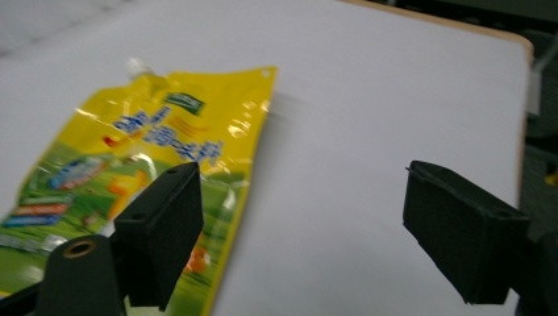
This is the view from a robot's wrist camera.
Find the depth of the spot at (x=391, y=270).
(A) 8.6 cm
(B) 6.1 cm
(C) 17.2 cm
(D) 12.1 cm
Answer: (C) 17.2 cm
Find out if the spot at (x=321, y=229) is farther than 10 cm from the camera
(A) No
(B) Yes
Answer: (B) Yes
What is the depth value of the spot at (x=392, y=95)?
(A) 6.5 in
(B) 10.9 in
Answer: (B) 10.9 in
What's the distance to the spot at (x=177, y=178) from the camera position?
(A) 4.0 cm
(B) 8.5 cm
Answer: (B) 8.5 cm
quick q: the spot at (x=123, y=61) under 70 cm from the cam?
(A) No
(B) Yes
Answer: (B) Yes
